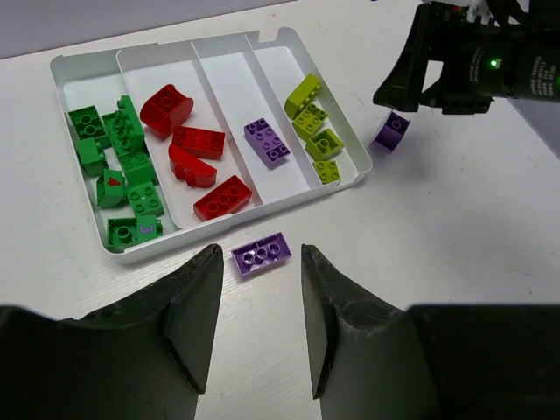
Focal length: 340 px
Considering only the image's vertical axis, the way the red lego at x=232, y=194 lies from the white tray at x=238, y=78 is down.
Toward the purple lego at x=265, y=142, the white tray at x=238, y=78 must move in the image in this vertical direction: down.
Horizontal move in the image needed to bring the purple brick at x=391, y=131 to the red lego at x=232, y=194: left.
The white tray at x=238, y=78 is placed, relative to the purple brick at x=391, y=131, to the left in this shot.
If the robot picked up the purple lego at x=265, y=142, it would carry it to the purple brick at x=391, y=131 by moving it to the right in the frame.
